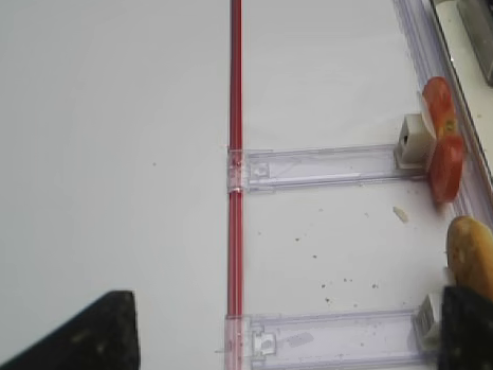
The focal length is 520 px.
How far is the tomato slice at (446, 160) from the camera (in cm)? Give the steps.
True span ≈ 4.7 cm
Edges: (441, 203), (449, 135)
Span in pixels = sqrt((449 - 441)^2 + (203 - 135)^2) = 68 px
Depth = focal length * true span / span in pixels = 520 * 4.7 / 68 = 35.9 cm
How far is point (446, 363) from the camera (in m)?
0.10
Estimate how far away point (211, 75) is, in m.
0.47
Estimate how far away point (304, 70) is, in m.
0.47
